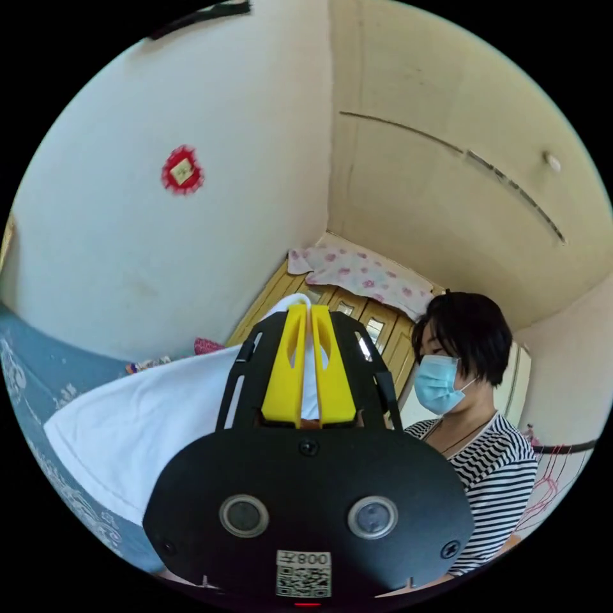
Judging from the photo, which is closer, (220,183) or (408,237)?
(220,183)

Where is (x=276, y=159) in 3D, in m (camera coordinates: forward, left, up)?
(1.054, 0.244, 1.146)

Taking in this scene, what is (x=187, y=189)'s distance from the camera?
672 millimetres

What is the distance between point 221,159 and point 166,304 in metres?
0.92

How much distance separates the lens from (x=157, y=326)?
89.7 cm

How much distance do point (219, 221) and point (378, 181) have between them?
1.67 m

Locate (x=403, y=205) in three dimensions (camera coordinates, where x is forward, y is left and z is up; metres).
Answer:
(1.606, -1.046, 1.173)

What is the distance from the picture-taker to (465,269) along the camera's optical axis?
167.5cm

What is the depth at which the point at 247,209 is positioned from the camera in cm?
112.7

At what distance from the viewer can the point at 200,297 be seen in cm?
115.6

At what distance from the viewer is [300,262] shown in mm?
1872

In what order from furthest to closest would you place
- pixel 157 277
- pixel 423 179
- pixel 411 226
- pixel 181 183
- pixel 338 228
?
pixel 338 228, pixel 411 226, pixel 423 179, pixel 157 277, pixel 181 183

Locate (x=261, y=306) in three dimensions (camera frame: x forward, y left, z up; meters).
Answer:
(1.746, 0.467, 0.055)

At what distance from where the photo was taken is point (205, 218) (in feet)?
2.87

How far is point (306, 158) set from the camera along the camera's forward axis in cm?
131.2

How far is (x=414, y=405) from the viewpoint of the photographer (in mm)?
1252

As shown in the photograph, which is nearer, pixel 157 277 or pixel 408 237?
pixel 157 277

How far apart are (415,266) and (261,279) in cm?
198.2

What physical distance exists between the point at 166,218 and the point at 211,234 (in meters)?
0.33

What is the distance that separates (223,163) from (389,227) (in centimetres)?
189.7

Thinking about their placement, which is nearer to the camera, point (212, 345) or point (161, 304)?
point (161, 304)

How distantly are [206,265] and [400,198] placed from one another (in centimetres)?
197.5

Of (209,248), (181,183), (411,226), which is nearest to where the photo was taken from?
(181,183)
